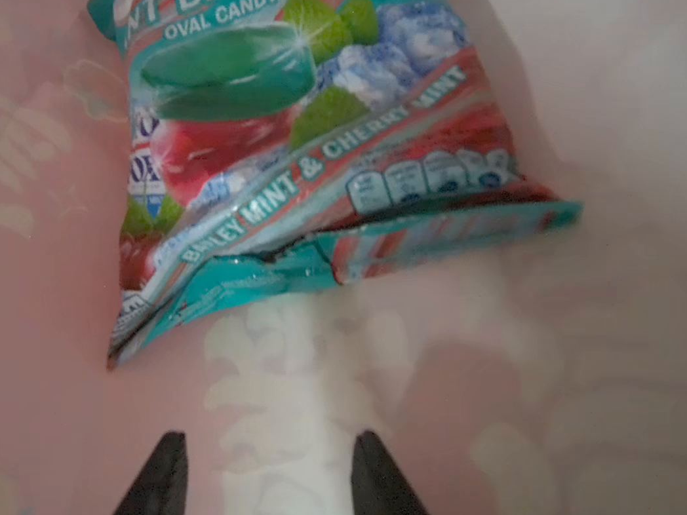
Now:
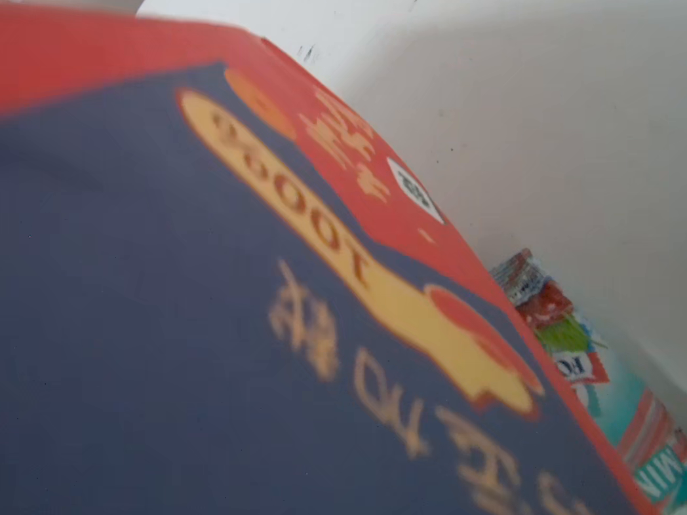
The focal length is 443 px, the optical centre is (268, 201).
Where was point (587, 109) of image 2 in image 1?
out of view
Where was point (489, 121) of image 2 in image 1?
out of view
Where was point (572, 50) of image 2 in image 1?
out of view
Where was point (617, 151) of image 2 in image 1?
out of view
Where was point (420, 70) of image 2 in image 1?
out of view
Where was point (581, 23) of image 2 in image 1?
out of view
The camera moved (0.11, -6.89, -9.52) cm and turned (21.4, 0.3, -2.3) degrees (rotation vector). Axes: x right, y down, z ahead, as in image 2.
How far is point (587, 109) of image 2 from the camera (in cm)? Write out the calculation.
In image 1: out of view, so can't triangulate
Depth ≈ 27.2 cm
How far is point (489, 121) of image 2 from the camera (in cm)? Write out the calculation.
In image 1: out of view, so can't triangulate
Depth ≈ 29.4 cm
